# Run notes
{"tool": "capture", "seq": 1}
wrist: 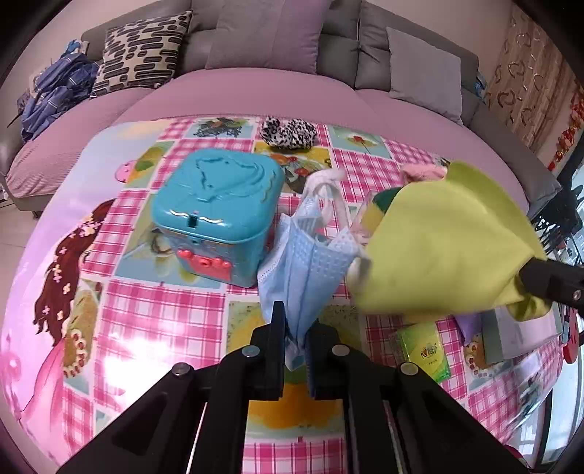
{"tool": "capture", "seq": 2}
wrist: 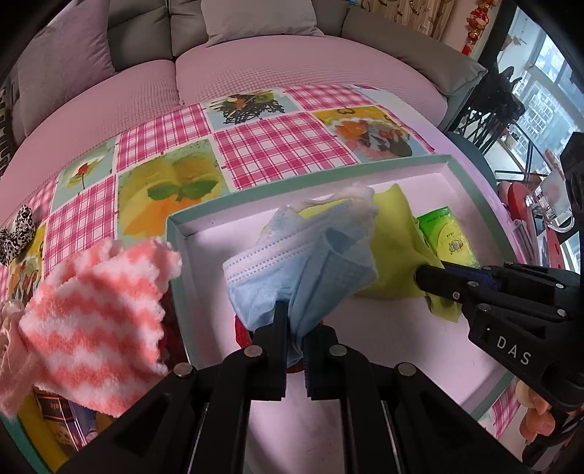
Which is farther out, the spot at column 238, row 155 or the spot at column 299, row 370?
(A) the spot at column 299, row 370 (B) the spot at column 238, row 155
(B) the spot at column 238, row 155
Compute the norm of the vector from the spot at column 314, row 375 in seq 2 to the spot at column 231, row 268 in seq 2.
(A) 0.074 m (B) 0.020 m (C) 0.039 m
(A) 0.074 m
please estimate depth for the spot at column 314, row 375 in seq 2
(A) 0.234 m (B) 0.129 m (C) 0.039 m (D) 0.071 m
(D) 0.071 m
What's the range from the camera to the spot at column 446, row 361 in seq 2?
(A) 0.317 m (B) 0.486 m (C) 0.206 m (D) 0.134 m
(D) 0.134 m
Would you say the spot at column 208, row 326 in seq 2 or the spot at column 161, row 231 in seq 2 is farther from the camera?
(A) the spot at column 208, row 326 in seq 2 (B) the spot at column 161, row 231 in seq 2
(B) the spot at column 161, row 231 in seq 2
